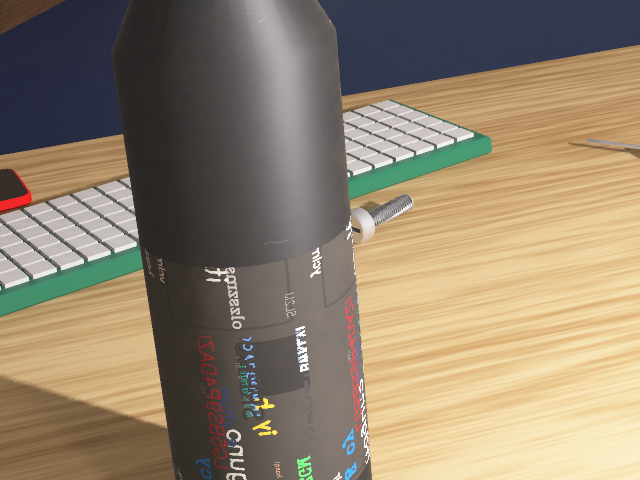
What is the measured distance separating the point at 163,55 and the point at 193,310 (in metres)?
0.103

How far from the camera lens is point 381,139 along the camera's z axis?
3.388ft

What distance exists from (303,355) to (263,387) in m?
0.021

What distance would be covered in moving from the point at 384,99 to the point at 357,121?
10.4 centimetres

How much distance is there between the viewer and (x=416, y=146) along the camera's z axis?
101.3 centimetres

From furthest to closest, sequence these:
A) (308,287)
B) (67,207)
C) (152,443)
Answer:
(67,207) > (152,443) > (308,287)

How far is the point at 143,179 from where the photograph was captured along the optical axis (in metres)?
0.525

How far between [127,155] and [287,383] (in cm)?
11.1

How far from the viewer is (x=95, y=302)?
2.810 ft

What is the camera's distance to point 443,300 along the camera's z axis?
0.819 metres

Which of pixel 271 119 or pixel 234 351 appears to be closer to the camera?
pixel 271 119

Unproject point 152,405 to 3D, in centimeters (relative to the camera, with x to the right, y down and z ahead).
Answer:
(-9.1, 9.0, 73.6)

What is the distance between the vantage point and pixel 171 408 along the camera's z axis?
572mm

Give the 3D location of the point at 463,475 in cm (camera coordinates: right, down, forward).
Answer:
(6.9, 11.3, 65.2)

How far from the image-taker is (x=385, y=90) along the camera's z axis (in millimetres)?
1193

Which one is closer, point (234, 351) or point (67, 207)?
point (234, 351)

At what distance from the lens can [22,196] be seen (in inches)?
39.83
